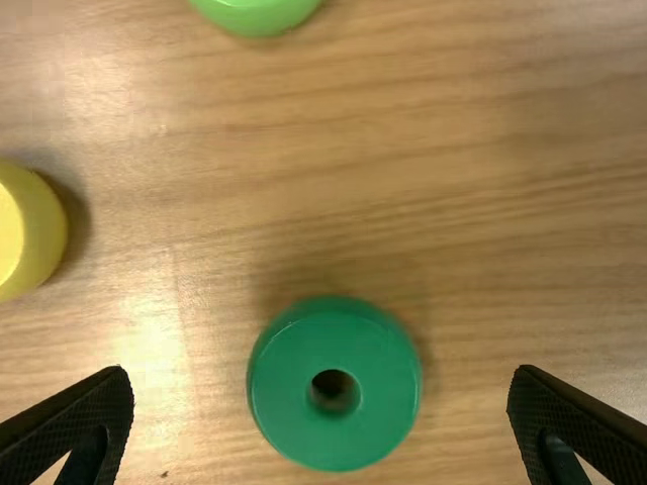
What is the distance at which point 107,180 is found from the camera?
0.468 ft

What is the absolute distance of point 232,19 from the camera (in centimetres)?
12.3

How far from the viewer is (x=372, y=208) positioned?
140mm

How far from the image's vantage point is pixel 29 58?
0.141 m

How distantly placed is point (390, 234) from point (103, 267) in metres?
0.106

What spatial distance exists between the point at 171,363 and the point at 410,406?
88 mm

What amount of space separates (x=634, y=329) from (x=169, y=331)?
0.169 metres

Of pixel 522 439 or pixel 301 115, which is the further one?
pixel 301 115

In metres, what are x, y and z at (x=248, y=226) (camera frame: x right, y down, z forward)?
(-0.025, -0.006, 0.142)

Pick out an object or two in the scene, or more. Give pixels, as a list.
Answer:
- dark green ring (284, 392)

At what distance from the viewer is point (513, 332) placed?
0.141 meters

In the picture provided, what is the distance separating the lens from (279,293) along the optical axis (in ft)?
0.470

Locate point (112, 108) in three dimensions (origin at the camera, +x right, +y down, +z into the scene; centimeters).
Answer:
(-7.4, -4.9, 14.1)

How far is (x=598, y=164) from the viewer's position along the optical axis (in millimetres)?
135

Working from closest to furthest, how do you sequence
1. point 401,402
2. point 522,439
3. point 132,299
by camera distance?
point 522,439
point 401,402
point 132,299

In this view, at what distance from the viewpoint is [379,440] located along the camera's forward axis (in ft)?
0.408

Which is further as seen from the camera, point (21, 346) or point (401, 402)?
point (21, 346)

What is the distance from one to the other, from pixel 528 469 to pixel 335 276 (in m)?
0.079
